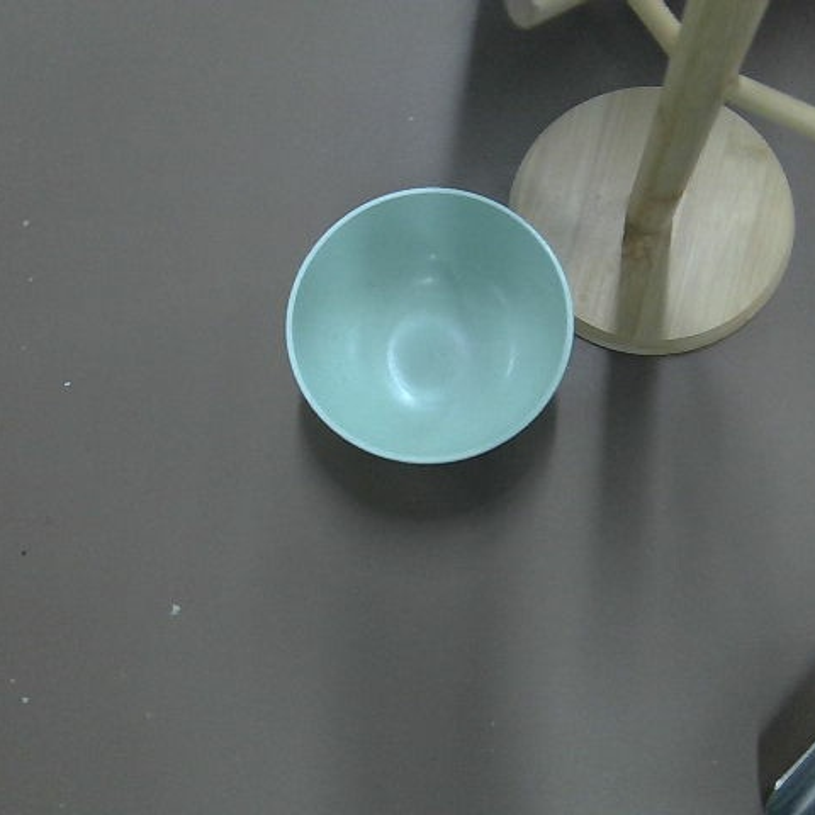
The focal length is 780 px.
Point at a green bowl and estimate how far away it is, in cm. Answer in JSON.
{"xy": [432, 314], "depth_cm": 41.6}
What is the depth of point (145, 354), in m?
0.43
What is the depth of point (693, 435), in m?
0.40
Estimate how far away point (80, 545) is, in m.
0.41
